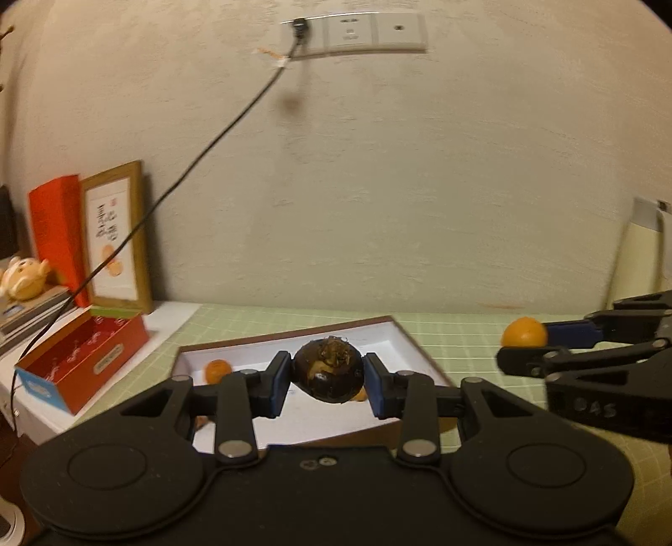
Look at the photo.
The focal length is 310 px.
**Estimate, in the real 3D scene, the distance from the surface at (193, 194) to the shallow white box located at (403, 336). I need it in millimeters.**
It's about 504 mm.

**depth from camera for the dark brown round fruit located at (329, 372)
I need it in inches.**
It's 5.5 in away.

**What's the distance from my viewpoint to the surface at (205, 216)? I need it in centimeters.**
61.5 cm.

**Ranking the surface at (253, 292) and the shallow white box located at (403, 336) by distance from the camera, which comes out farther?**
It would be the surface at (253, 292).

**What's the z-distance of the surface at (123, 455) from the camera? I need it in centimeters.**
The surface at (123, 455) sits about 4.9 cm away.

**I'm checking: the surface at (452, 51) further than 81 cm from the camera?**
No.

